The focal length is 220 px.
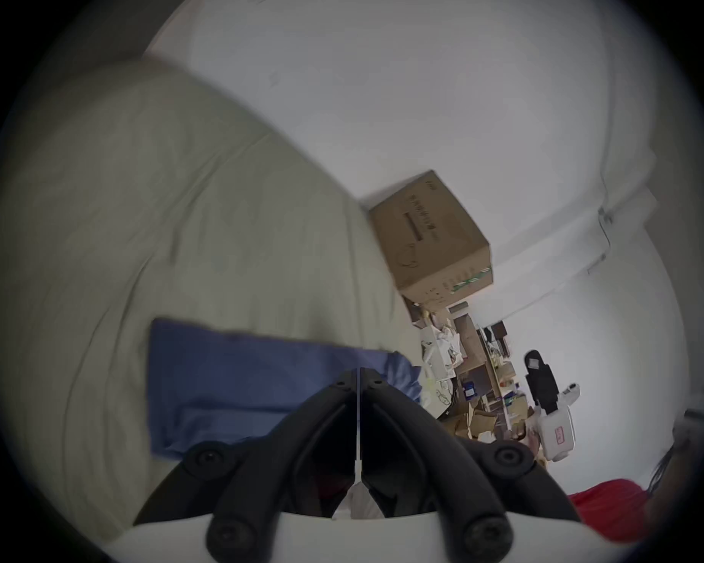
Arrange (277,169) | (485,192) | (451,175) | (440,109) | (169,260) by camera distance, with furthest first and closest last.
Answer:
(485,192) → (451,175) → (440,109) → (277,169) → (169,260)

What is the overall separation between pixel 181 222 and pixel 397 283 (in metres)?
0.90

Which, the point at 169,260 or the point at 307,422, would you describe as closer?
the point at 307,422

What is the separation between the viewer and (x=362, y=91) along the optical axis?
2.284 feet

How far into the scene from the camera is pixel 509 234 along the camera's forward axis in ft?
6.40

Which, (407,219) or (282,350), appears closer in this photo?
(282,350)

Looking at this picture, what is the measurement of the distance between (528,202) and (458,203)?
127.9 centimetres

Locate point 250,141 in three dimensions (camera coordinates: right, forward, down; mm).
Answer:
(-282, 470, -385)

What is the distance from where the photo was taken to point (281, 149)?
61.8 cm

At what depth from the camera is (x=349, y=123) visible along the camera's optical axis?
2.752 feet

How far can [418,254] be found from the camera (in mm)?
1000

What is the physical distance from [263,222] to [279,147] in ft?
1.29

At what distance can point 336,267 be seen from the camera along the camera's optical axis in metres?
0.63

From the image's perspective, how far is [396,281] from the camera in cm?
101.7

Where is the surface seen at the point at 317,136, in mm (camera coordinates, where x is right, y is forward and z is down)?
(-168, 871, -690)

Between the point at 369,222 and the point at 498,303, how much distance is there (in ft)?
8.54

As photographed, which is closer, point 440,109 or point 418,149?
point 440,109

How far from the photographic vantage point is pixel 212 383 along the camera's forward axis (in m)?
0.20

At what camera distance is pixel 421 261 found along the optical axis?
3.221ft

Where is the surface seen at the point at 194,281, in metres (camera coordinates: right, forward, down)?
(-0.210, 0.238, 0.000)

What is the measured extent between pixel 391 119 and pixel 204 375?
115.6cm

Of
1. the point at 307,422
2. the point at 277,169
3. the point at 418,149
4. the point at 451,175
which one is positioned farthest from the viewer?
the point at 451,175

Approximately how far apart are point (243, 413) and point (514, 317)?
3.59m
